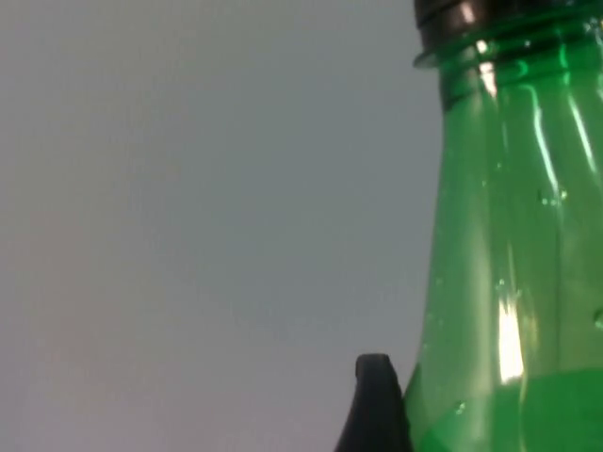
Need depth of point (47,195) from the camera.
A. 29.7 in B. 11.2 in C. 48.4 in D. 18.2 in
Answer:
B.
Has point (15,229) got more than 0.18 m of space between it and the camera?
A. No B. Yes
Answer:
B.
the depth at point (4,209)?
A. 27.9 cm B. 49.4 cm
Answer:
A.
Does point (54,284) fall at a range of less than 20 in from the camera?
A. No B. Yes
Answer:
B.
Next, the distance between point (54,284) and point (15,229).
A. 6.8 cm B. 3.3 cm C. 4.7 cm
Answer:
B.
